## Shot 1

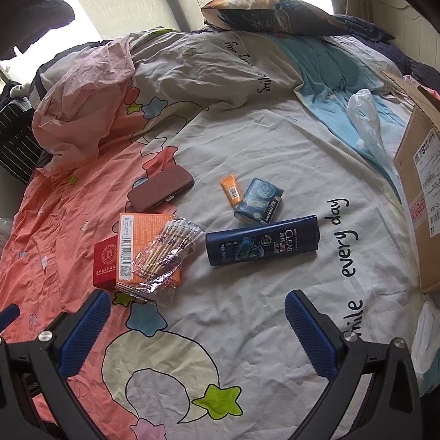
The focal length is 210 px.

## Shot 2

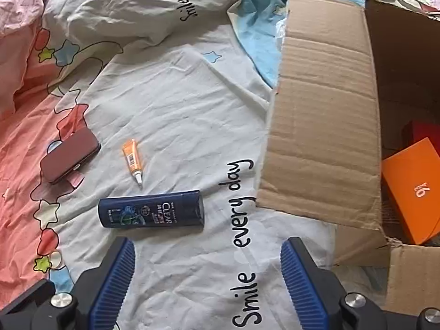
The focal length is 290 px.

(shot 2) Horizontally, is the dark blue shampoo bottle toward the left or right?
left
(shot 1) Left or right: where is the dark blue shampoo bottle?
right
